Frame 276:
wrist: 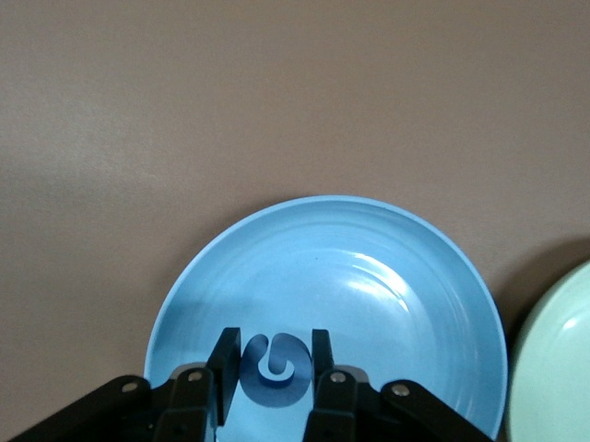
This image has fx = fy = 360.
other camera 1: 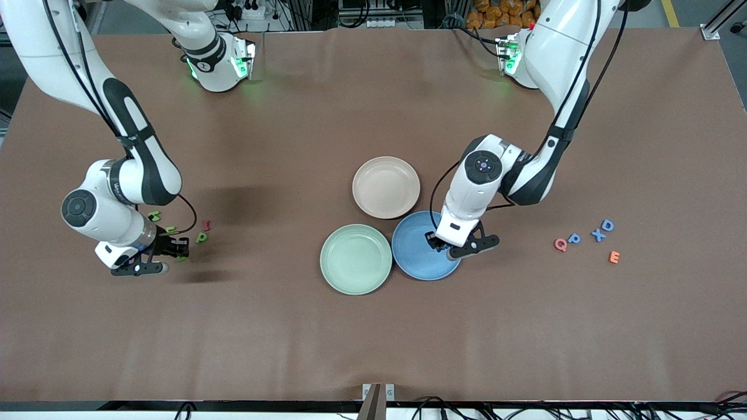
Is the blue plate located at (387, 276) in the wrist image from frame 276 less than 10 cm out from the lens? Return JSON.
{"result": false}
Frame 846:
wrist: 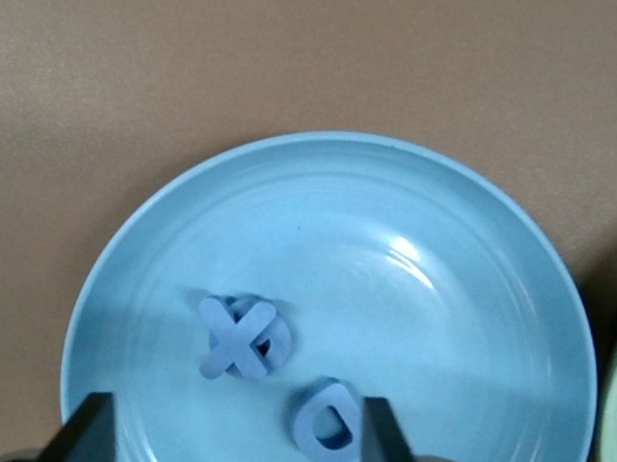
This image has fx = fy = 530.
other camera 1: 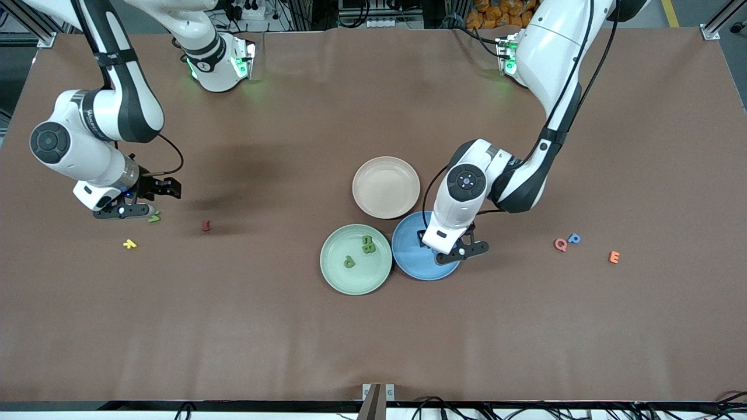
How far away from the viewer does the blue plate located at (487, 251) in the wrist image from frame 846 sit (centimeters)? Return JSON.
{"result_cm": 20.7}
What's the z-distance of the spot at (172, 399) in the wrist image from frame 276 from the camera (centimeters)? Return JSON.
{"result_cm": 10.3}
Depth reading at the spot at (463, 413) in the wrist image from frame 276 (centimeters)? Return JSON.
{"result_cm": 20.8}
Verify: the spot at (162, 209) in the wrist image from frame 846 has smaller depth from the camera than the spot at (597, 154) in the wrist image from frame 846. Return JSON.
{"result": true}
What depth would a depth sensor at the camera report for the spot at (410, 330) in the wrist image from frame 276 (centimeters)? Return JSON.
{"result_cm": 21.8}
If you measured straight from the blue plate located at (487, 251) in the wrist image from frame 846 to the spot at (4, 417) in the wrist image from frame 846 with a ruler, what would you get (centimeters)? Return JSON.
{"result_cm": 21.0}
